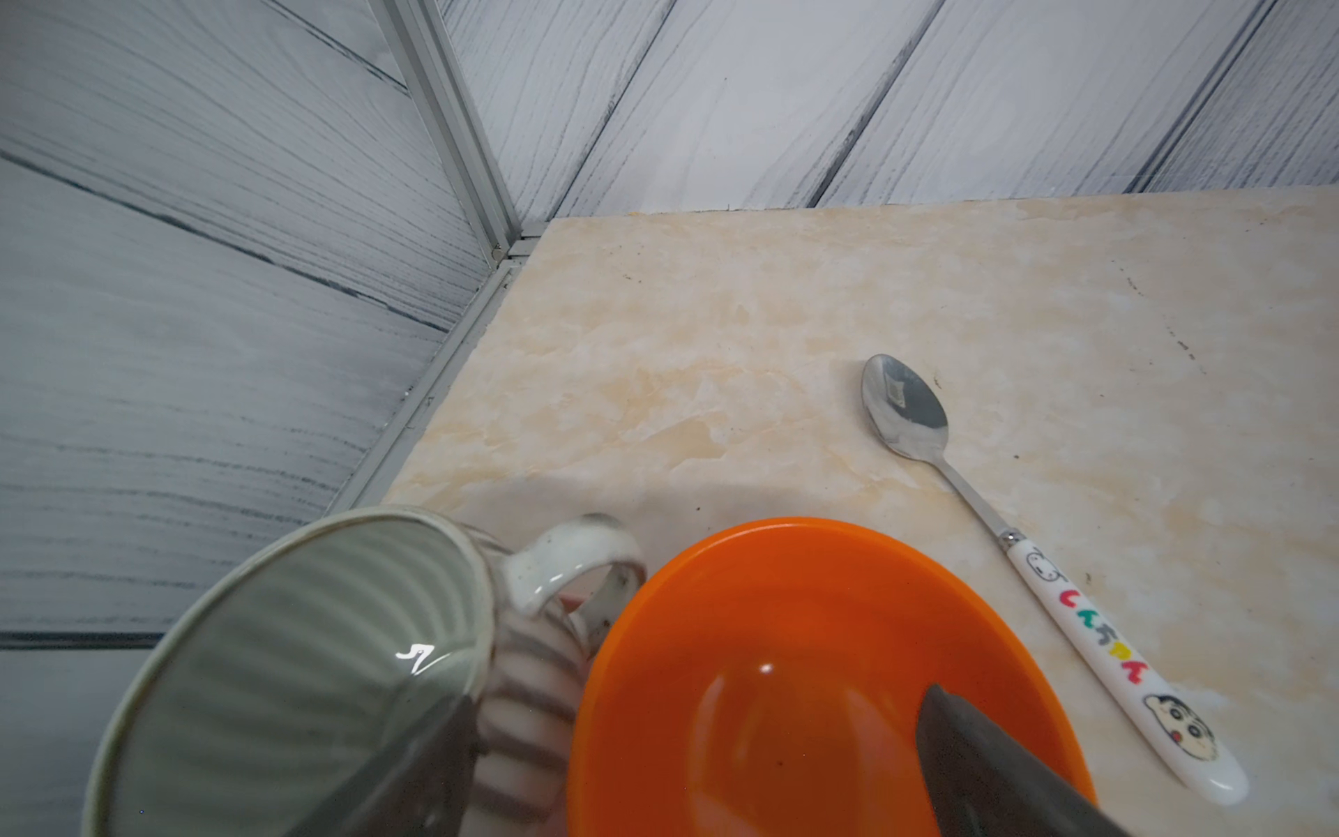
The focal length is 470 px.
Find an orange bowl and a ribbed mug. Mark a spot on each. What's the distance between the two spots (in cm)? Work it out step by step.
Orange bowl: pixel (761, 653), depth ≈ 15.6 cm
Ribbed mug: pixel (304, 653), depth ≈ 12.6 cm
Difference in the image plane ≈ 12.9 cm
Depth difference = 15.6 − 12.6 = 3.0 cm
Distance = √(difference in the image plane² + depth difference²) = √(12.9² + 3.0²) = 13.2 cm
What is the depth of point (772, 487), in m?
0.22
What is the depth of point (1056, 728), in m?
0.10
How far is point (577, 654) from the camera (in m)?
0.13
